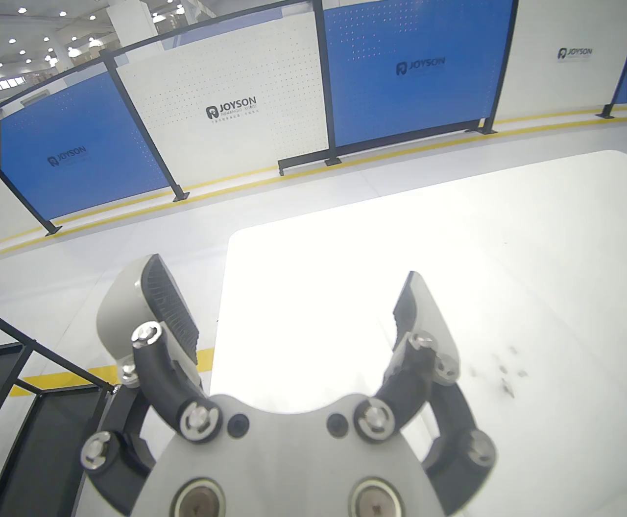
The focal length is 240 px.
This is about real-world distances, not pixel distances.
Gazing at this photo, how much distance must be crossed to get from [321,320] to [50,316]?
2.017 m

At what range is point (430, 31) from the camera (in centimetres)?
154.0

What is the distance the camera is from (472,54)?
5.401ft

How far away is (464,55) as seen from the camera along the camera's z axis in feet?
5.418

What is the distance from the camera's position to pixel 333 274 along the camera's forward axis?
1.228ft

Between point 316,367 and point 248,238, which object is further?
point 248,238

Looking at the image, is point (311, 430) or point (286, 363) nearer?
point (311, 430)

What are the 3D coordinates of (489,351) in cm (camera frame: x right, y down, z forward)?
(21.4, 10.0, 24.8)

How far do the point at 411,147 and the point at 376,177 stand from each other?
618mm

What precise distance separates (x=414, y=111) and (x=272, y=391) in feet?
7.910

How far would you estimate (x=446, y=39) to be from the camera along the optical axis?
5.176 feet

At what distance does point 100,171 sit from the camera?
2.009m

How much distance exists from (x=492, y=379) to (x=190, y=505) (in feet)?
0.980

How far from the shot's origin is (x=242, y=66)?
1.634 metres

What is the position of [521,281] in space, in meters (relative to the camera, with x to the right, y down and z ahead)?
(0.307, 0.027, 0.302)

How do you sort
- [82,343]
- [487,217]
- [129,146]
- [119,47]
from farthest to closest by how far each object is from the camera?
[129,146]
[119,47]
[82,343]
[487,217]

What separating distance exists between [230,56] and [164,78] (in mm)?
515

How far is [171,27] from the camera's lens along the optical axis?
1529 mm

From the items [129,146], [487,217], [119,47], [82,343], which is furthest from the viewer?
[129,146]

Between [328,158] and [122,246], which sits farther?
[328,158]

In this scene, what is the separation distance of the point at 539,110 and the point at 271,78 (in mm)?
2516

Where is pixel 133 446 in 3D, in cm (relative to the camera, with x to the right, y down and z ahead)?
(-5.1, 5.8, 6.9)

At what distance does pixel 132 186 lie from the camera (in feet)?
7.066
